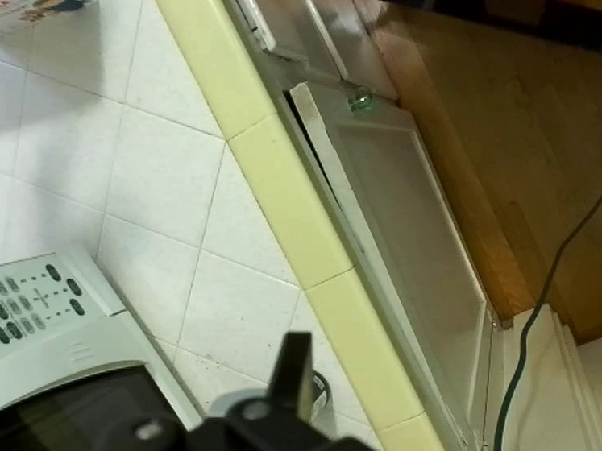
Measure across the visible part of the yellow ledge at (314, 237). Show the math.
Physical span ≈ 5.5 cm
Edges: (284, 253), (335, 227)
Span in pixels = √((335 − 284)² + (253 − 227)²) = 57 px
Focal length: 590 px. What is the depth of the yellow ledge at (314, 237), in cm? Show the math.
Depth = focal length × physical span ÷ span in pixels = 590 × 5.5 ÷ 57 = 56.9 cm
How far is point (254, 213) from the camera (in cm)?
56.3
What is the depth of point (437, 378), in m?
0.68
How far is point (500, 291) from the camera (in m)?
1.41
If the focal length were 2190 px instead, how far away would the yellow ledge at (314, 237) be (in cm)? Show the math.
Depth = focal length × physical span ÷ span in pixels = 2190 × 5.5 ÷ 57 = 211.3 cm
